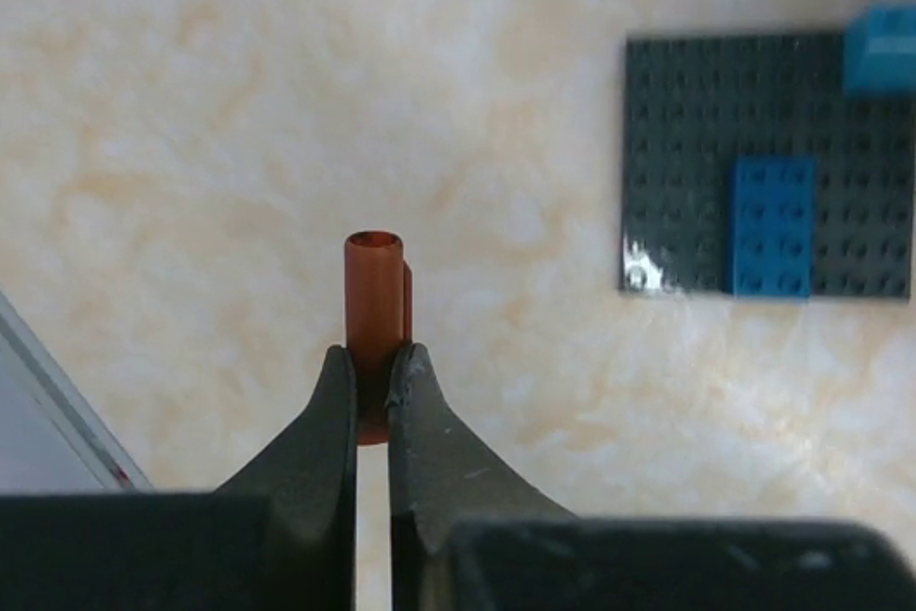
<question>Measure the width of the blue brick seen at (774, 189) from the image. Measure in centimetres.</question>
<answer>3.4 cm.</answer>
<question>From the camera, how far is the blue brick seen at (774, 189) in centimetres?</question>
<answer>33.2 cm.</answer>
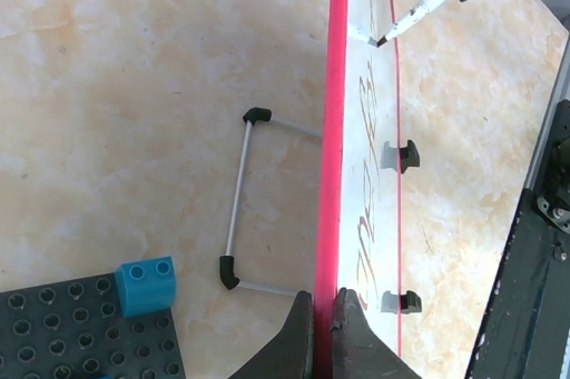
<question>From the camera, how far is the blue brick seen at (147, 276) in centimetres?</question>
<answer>29.8 cm.</answer>
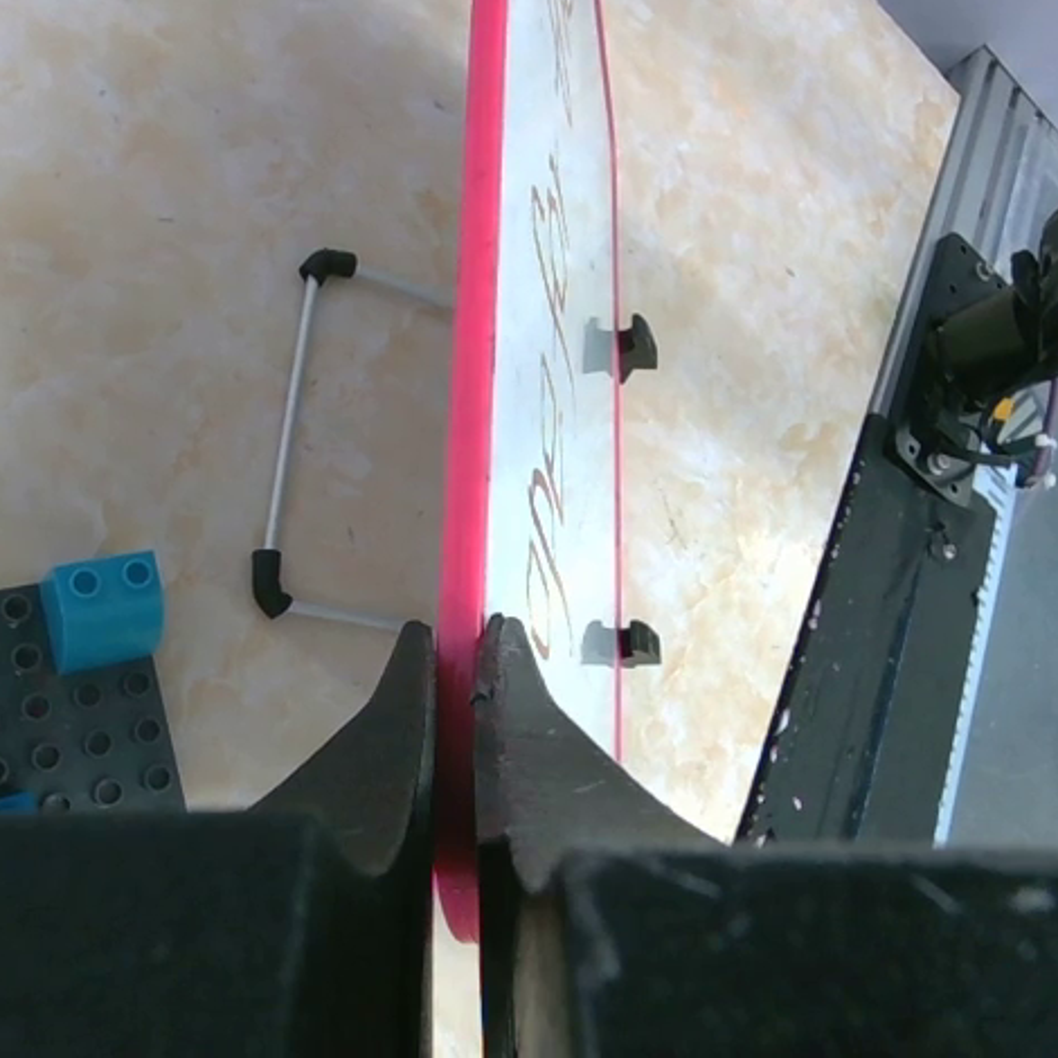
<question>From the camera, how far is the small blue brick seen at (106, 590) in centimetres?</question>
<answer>29.9 cm.</answer>
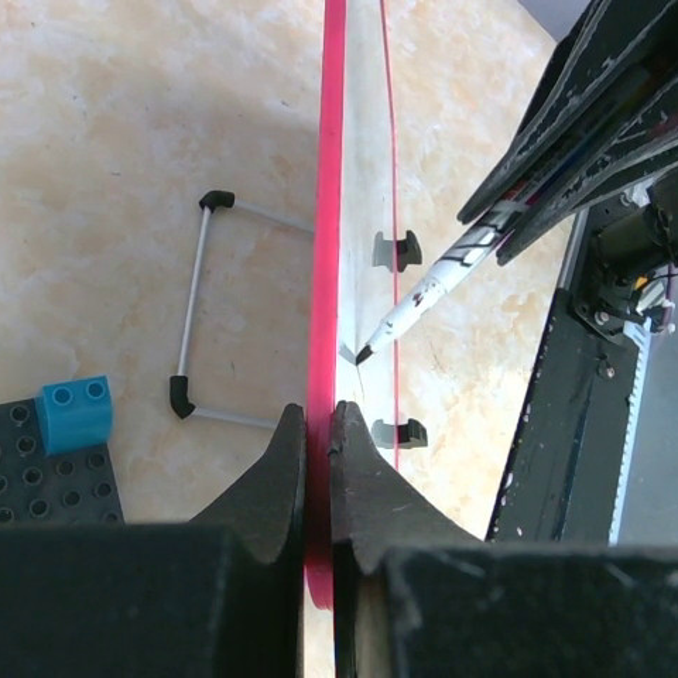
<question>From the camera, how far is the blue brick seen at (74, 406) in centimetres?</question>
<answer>29.7 cm.</answer>
